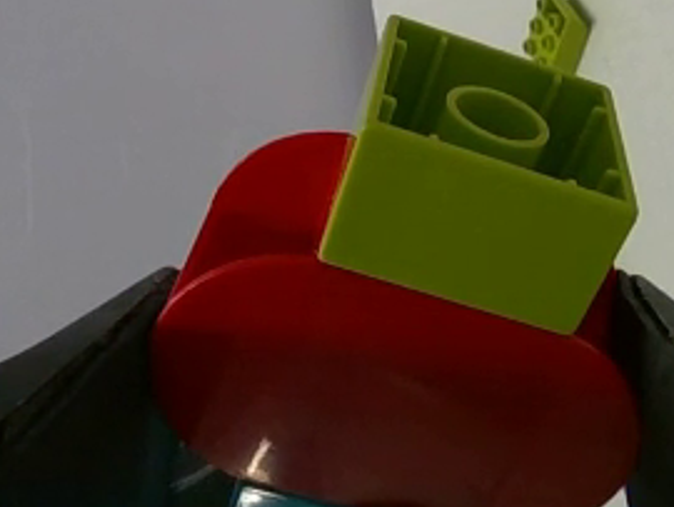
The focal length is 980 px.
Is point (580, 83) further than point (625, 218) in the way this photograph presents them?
Yes

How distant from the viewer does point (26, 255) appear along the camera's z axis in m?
0.863

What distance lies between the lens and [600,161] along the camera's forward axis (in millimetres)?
116

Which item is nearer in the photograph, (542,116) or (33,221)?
(542,116)

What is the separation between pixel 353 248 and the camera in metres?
0.111

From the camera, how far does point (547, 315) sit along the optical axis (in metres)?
0.112

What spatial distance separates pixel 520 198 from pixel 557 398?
1.18 inches

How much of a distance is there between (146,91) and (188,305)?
2.602ft

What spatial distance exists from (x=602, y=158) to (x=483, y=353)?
0.028 metres

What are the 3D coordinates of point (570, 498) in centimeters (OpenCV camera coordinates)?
(3.1, 3.3, 13.0)

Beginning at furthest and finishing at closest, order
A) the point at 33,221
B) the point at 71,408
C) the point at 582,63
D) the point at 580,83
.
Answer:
the point at 33,221, the point at 582,63, the point at 580,83, the point at 71,408

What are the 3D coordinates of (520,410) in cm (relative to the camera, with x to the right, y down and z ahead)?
(2.3, 2.0, 12.2)

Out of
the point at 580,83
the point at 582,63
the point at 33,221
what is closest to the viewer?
the point at 580,83

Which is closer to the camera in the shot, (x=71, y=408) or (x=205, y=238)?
(x=71, y=408)

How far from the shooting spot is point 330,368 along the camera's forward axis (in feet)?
0.398

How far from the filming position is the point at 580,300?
4.36 inches

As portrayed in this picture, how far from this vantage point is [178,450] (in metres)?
0.141

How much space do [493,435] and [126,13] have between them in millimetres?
813

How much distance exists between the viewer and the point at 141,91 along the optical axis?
0.882 metres

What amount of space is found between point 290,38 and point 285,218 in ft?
2.673

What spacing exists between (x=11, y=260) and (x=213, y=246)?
778 mm

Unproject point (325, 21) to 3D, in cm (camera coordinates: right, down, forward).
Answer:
(-1.0, -22.1, 92.5)

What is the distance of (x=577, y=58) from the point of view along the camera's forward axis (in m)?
0.568
